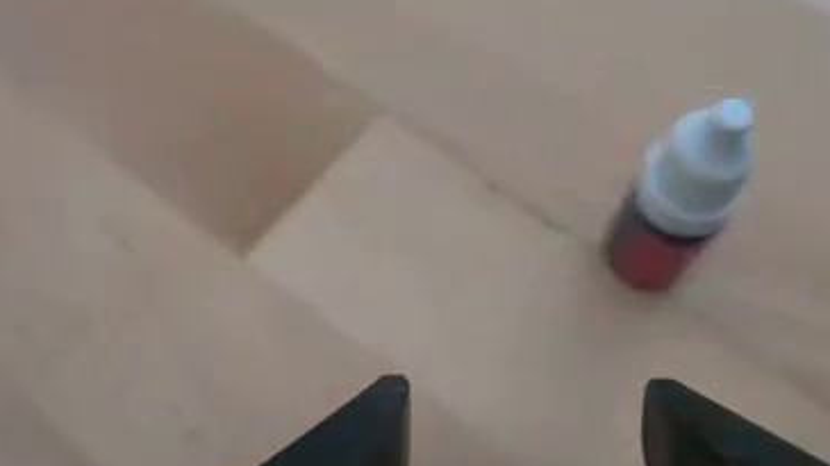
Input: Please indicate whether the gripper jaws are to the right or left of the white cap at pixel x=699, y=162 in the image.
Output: Left
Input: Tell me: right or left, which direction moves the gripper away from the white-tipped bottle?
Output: Left
